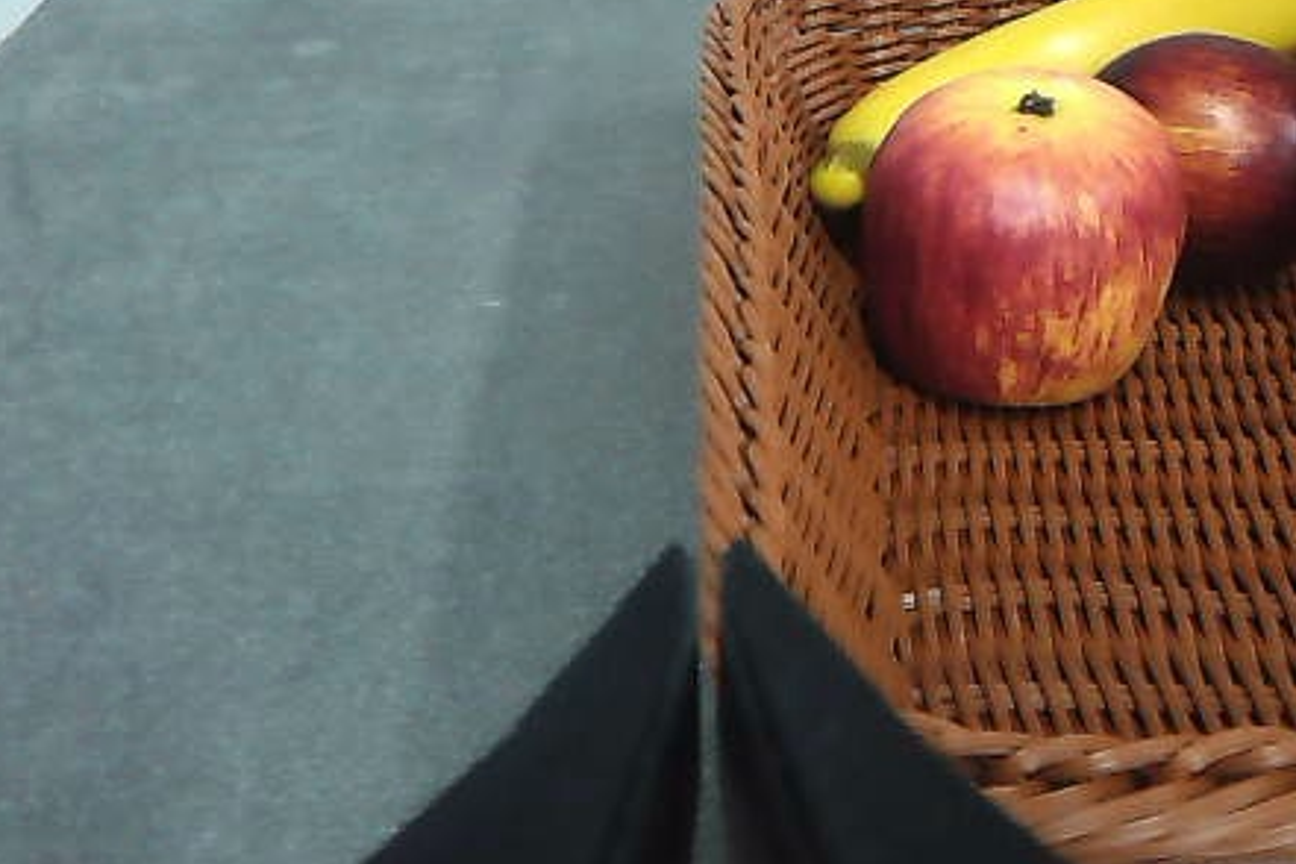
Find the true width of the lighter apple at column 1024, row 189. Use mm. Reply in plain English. The true width of the lighter apple at column 1024, row 189 is 66 mm.
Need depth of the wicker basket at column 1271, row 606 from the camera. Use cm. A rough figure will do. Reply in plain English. The distance between the lens and the wicker basket at column 1271, row 606 is 26 cm.
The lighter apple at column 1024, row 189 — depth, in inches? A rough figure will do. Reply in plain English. From the viewpoint of this photo, the lighter apple at column 1024, row 189 is 11 in away.
